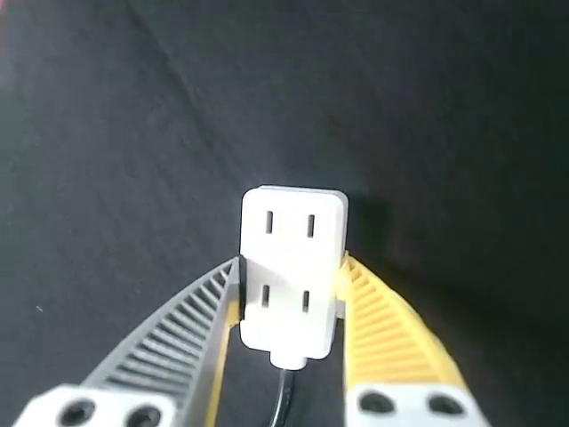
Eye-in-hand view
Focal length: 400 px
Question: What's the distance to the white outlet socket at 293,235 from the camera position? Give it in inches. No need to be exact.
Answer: The white outlet socket at 293,235 sits about 5 in away.

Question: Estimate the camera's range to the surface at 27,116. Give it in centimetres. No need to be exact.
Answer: Roughly 20 cm.

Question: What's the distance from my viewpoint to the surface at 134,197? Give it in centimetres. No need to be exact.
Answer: About 19 cm.

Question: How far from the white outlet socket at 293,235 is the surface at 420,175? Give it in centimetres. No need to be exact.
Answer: The distance is about 6 cm.

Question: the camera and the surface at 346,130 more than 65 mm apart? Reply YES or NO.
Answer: YES

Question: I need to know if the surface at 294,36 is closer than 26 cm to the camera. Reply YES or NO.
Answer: YES

